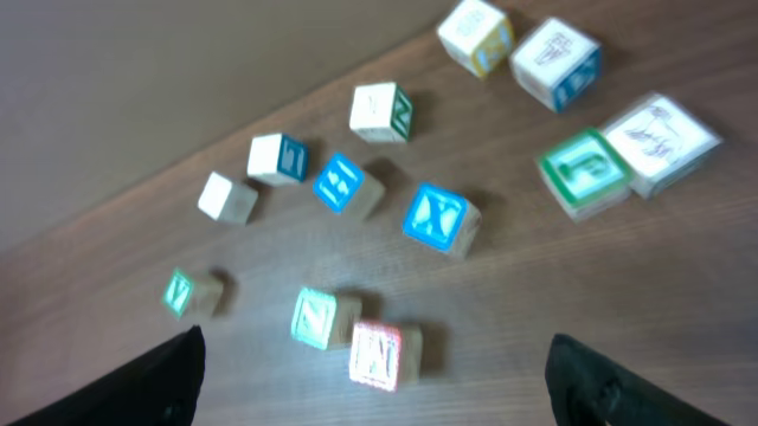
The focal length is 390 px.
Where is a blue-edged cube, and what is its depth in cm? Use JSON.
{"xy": [443, 219], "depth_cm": 20.6}
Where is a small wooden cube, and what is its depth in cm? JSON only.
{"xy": [327, 312], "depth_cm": 22.9}
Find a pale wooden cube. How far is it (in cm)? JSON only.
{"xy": [665, 142], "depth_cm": 16.5}
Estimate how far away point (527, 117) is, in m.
0.23
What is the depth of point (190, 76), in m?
0.29
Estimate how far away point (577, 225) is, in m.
0.20
